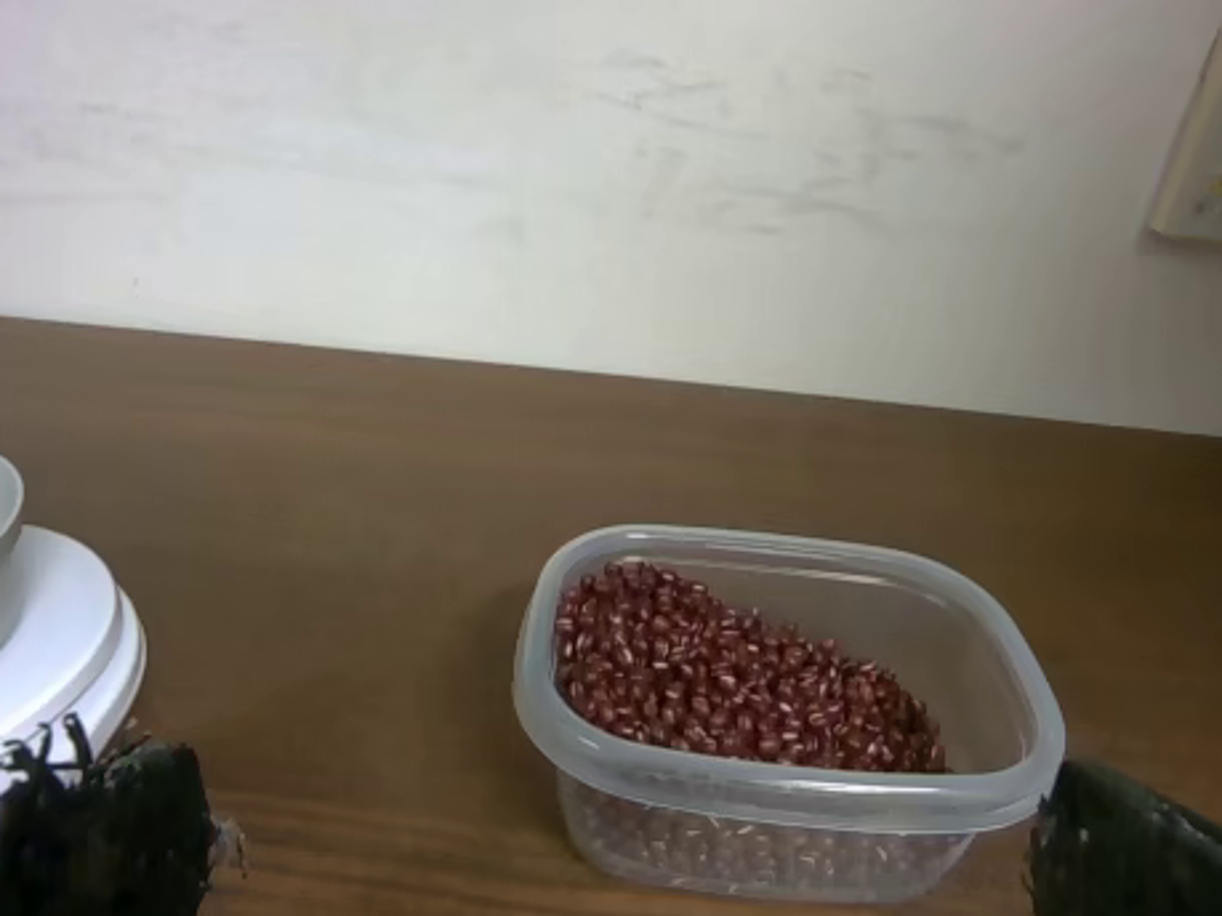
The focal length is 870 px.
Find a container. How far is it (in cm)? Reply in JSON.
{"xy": [685, 821], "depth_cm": 24.4}
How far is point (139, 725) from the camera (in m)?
0.307
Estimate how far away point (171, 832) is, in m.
0.087
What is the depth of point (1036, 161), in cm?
55.4
